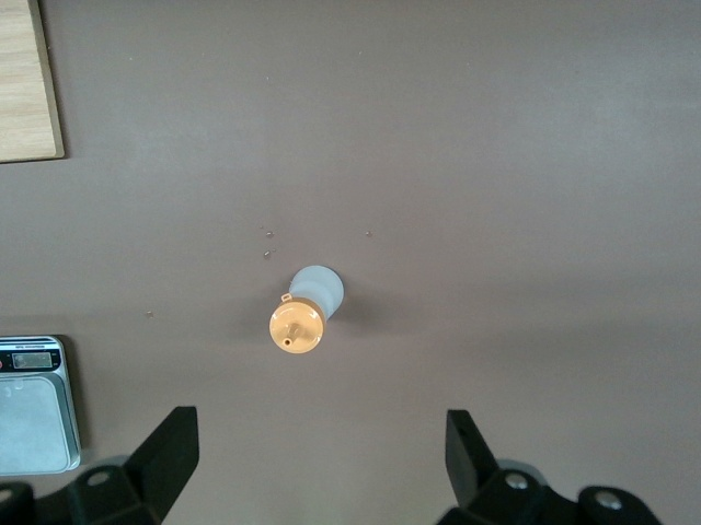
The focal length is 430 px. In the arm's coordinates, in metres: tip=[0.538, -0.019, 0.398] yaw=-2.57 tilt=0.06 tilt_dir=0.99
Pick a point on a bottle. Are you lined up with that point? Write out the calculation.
Bottle: pixel (306, 311)
Spot straight below the gripper: (360, 266)
Offset right in the picture ≈ -0.048 m
Offset up in the picture ≈ -0.020 m
Picture right, in the arm's axes = (cos(yaw), sin(yaw)) = (cos(-2.57), sin(-2.57)) = (-0.841, -0.541)
Picture up, in the arm's axes = (-sin(yaw), cos(yaw)) = (0.541, -0.841)
Move = offset right × picture right + offset up × picture up = -0.048 × (-0.841, -0.541) + (-0.020) × (0.541, -0.841) = (0.030, 0.043) m
New position = tip + move = (0.538, -0.019) + (0.030, 0.043) = (0.568, 0.024) m
Distance to move = √(0.030² + 0.043²) = 0.052 m
Lined up (within 0.02 m)? 0.052 ≥ 0.02, so no
